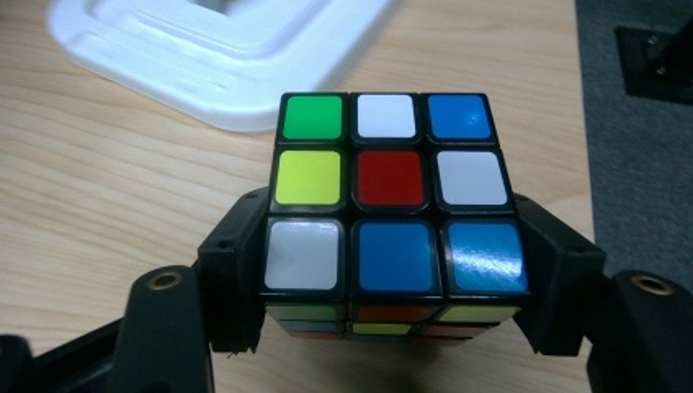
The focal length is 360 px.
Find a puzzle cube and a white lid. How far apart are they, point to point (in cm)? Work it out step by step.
Puzzle cube: pixel (391, 192), depth ~ 8.0 cm
White lid: pixel (221, 56), depth ~ 18.2 cm
Gap across the image ~ 10.3 cm
Depth gap = 18.2 - 8.0 = 10.2 cm
Distance = sqrt(gap across the image**2 + depth gap**2) = sqrt(10.3**2 + 10.2**2) = 14.5 cm
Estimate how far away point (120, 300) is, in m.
0.131
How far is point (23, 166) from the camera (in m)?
0.159
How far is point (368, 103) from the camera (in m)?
0.092
